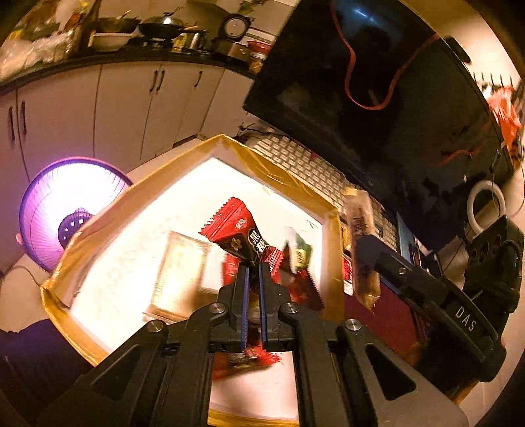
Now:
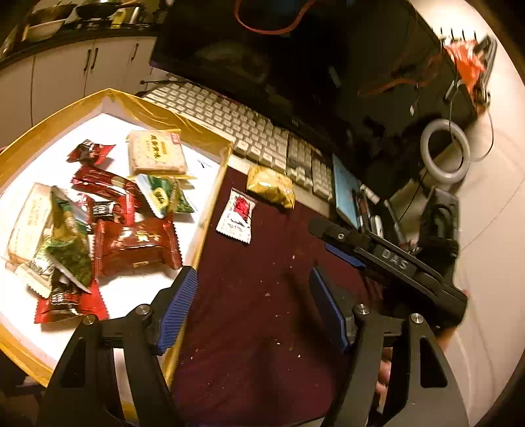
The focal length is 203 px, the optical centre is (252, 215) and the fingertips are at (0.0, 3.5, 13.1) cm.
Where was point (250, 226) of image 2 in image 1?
[352, 281]
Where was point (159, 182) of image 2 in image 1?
[304, 247]
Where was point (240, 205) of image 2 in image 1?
[345, 265]
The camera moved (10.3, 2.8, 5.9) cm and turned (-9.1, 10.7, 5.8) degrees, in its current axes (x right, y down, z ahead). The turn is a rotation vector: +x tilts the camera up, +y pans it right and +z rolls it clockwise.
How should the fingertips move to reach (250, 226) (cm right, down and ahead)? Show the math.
Match in image 1: (352, 281)
Lens distortion: too large to triangulate
Depth by eye ≈ 24.9 cm
Right of the camera = (x − centre x) × depth ÷ focal length = (250 − 252) × 24.9 ÷ 203 = -0.2 cm
Down from the camera = (y − centre y) × depth ÷ focal length = (226 − 215) × 24.9 ÷ 203 = 1.3 cm
Offset = (right, down, depth) − fingertips = (-0.2, 1.3, 24.9) − (0.0, 3.5, 13.1) = (-0.2, -2.2, 11.8) cm
Would the fingertips close on that exact spot? no
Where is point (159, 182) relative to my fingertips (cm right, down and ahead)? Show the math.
Match in image 1: (304, 247)
Lens distortion: too large to triangulate
Depth by eye ≈ 17.1 cm
Right of the camera ≈ -8.6 cm
Down from the camera ≈ -3.1 cm
Offset = (right, down, depth) − fingertips = (-8.6, -3.1, 17.1) − (0.0, 3.5, 13.1) = (-8.6, -6.6, 4.0) cm
Would the fingertips close on that exact spot? no
